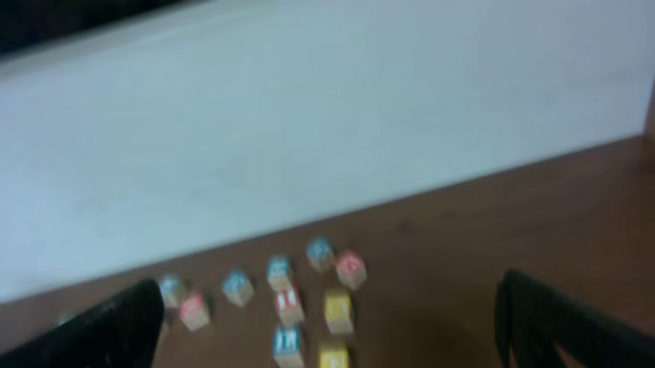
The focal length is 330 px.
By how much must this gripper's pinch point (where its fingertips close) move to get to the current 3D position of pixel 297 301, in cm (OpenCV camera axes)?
(-3.5, 12.0, 33.7)

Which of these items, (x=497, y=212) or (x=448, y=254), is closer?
(x=448, y=254)

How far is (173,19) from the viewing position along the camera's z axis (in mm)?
435

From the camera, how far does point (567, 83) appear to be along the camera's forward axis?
526mm

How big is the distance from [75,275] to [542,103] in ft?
2.914

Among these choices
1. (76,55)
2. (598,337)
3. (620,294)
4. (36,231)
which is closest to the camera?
(598,337)

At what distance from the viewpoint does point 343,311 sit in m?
0.401

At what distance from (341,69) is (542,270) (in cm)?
37.8

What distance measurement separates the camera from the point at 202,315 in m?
0.465

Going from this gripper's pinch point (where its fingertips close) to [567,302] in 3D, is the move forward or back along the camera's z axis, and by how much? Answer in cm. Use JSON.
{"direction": "back", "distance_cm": 2.3}

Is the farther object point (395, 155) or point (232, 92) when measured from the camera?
point (395, 155)

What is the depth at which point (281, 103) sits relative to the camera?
496 millimetres

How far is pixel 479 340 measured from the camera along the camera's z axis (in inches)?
14.32

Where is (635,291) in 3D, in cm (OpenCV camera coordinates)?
(34.6, 12.2, 36.7)

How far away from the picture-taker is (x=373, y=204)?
607mm

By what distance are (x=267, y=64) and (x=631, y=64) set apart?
22.39 inches

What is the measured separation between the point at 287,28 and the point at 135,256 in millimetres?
486

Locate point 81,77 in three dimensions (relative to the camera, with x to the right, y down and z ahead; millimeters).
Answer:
(-332, -144, 449)

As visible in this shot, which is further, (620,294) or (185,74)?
(185,74)

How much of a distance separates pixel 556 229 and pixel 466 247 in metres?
0.127

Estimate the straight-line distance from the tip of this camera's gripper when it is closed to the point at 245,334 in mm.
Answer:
403

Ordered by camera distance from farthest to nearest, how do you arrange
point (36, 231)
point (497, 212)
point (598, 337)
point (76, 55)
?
1. point (36, 231)
2. point (497, 212)
3. point (76, 55)
4. point (598, 337)

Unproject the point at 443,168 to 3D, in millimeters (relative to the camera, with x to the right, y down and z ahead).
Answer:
(210, -25, 585)

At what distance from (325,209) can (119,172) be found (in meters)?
0.344

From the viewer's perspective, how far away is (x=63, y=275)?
61.9 centimetres

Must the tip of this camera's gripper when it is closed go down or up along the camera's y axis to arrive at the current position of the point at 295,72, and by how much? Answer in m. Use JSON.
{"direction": "up", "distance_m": 0.193}

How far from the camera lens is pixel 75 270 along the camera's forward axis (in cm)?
61.5
